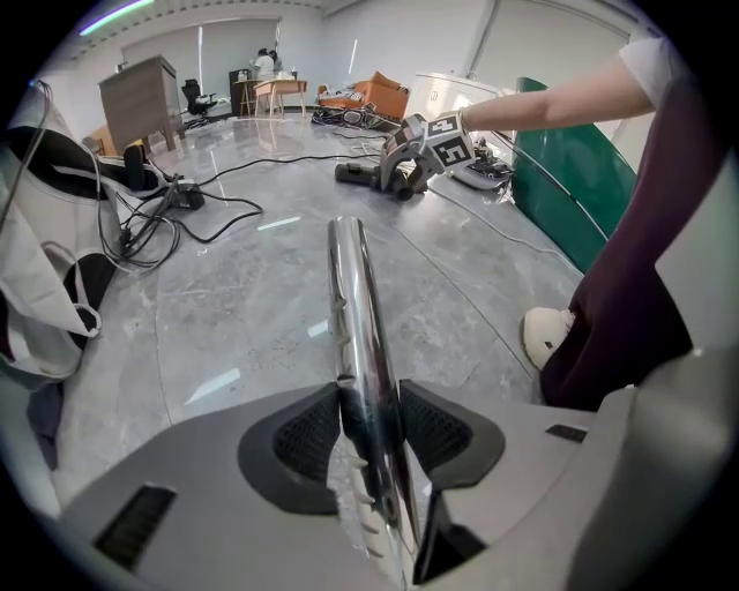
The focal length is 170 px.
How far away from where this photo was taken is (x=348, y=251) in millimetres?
123

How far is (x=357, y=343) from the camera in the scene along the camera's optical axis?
3.84 inches

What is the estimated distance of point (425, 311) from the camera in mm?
230

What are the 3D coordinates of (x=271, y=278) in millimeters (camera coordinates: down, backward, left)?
(-25, -211, 124)

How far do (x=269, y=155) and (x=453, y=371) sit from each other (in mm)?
805

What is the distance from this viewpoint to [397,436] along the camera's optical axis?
0.079 m

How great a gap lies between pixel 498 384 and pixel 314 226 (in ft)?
1.213

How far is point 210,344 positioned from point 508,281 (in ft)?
1.680

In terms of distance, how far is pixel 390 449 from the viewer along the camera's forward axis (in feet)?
0.244

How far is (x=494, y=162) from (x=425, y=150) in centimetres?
76.9

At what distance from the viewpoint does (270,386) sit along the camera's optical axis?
0.146 metres

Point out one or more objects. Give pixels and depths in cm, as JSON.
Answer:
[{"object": "wand", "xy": [353, 301], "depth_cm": 10.9}]

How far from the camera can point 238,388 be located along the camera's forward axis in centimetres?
13.7

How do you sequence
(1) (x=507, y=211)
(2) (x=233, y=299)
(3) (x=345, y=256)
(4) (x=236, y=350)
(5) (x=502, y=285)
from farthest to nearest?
(1) (x=507, y=211) → (5) (x=502, y=285) → (2) (x=233, y=299) → (4) (x=236, y=350) → (3) (x=345, y=256)

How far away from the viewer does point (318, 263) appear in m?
0.238

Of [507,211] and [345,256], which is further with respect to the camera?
[507,211]

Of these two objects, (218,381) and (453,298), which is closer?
(218,381)

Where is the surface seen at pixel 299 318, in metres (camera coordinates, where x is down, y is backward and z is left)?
(0.023, -0.191, 0.077)
